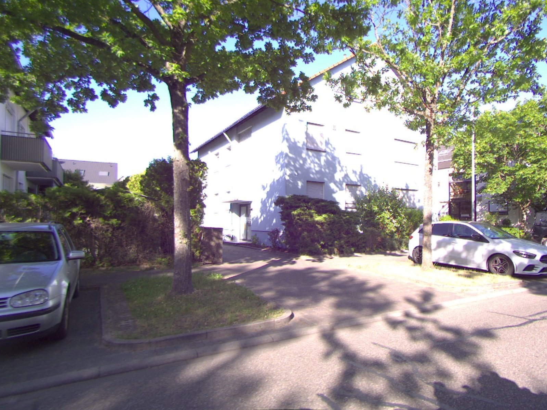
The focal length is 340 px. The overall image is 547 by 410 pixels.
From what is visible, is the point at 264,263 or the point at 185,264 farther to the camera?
the point at 264,263

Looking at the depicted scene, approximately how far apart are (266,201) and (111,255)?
8484 mm

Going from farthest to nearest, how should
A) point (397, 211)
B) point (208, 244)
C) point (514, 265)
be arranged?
point (397, 211) → point (208, 244) → point (514, 265)

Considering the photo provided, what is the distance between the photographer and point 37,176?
758 inches

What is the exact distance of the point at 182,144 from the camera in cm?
643

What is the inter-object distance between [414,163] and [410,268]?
12218 mm

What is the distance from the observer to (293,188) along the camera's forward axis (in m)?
15.7

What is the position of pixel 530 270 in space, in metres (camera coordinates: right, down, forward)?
(6.95, 1.70, 8.72)

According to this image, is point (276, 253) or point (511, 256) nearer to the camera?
point (511, 256)

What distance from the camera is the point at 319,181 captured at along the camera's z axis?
54.2ft

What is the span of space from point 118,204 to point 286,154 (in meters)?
8.02

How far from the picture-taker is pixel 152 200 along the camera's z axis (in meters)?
10.1

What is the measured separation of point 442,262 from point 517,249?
2.92 metres

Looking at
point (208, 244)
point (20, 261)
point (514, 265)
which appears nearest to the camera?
point (20, 261)

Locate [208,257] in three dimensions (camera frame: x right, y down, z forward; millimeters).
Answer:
(-2068, 1598, 10834)

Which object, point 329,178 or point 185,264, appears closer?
point 185,264

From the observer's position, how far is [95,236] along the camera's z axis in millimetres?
9461

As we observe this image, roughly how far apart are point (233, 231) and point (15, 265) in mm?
16236

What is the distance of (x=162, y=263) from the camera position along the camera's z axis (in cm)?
1000

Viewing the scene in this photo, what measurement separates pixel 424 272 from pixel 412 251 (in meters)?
3.08

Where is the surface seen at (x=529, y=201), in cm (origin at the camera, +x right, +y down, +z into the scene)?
(1856, -23, 2341)

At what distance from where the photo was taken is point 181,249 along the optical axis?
6.39m

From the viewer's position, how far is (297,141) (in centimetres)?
1588
